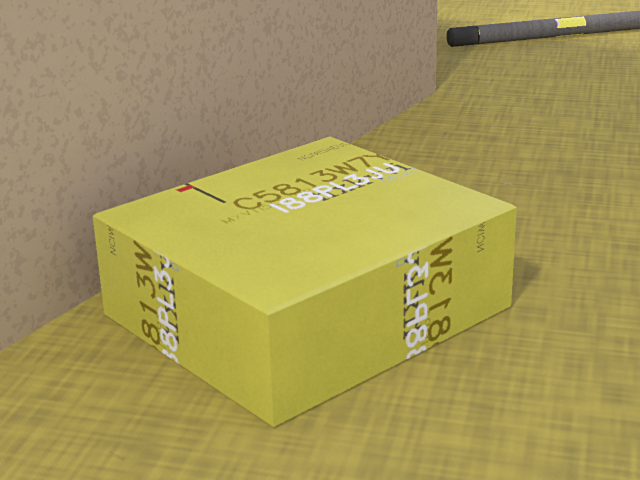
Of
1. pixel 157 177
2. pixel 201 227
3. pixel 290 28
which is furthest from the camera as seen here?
pixel 290 28

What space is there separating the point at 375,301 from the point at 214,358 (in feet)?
0.131

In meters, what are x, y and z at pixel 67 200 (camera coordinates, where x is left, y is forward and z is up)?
(0.066, 0.299, 0.010)

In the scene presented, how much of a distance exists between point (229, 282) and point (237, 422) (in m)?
0.032

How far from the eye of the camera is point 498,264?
0.294 metres

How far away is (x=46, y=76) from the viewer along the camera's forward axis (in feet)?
0.929

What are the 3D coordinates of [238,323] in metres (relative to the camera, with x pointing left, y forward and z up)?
(0.018, 0.254, -0.019)

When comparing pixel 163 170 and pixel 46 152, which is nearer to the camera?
pixel 46 152

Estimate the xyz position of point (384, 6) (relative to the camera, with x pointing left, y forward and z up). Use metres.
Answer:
(-0.024, 0.419, 0.086)

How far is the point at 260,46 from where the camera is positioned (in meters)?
0.358

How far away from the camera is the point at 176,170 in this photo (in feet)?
1.101

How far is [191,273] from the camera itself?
0.863 feet

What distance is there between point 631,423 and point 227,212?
0.364 ft

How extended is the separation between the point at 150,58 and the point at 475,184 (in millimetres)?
123

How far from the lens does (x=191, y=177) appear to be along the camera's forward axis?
34.2cm

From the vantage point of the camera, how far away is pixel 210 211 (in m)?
0.292

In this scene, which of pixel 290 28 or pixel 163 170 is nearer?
pixel 163 170

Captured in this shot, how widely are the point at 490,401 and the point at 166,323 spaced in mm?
81

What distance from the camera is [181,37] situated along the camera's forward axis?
324mm

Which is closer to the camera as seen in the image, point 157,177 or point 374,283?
point 374,283

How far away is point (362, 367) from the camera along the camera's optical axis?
0.270 metres

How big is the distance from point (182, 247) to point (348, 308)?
0.044 m

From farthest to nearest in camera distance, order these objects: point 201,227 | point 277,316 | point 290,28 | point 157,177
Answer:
point 290,28 → point 157,177 → point 201,227 → point 277,316
